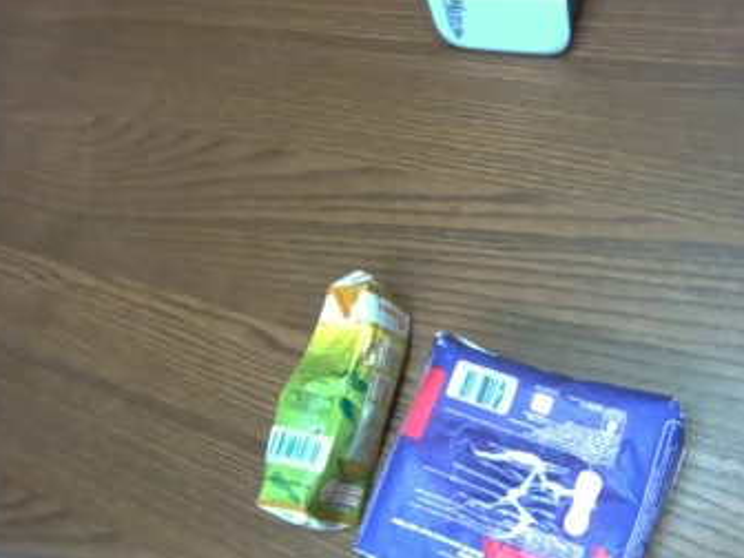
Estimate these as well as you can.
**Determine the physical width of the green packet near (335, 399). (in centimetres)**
approximately 5.7 cm

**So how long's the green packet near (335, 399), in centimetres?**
approximately 14.0 cm

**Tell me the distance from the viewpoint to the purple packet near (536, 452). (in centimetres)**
approximately 33.2 cm

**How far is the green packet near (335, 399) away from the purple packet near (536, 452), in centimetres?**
approximately 11.3 cm

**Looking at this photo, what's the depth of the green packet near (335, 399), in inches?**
approximately 15.0 in

